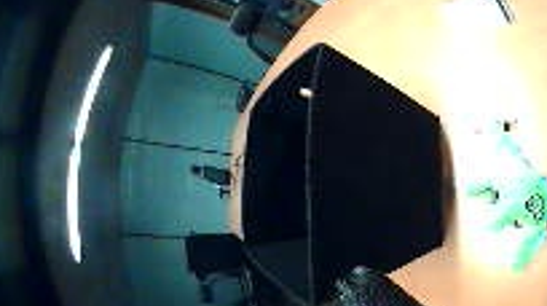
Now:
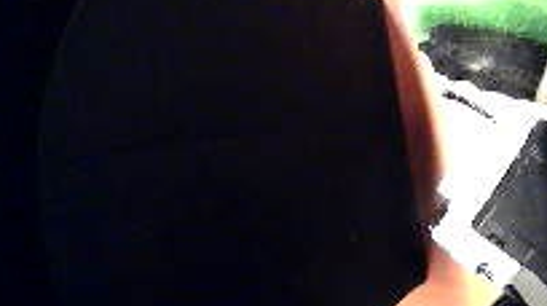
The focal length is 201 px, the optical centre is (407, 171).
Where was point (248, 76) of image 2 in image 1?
[413, 156]
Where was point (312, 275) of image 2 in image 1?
[419, 218]
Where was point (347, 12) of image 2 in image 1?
[430, 129]
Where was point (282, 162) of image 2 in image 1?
[418, 182]
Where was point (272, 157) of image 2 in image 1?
[417, 180]
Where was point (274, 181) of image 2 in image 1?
[416, 187]
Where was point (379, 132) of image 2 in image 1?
[436, 177]
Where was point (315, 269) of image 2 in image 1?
[420, 216]
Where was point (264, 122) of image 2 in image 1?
[416, 170]
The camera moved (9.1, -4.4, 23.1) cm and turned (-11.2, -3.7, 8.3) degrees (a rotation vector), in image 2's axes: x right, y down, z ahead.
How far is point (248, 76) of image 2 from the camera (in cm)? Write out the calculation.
In image 1: (413, 156)
Lens distortion: too large to triangulate
Depth ≈ 6.9 cm
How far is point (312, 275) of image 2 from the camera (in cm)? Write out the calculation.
In image 1: (419, 218)
Lens distortion: too large to triangulate
Depth ≈ 8.6 cm
